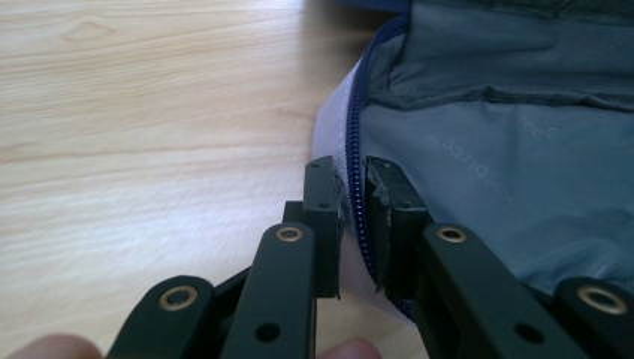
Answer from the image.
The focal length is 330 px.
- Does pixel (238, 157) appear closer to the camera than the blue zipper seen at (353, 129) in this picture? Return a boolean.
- False
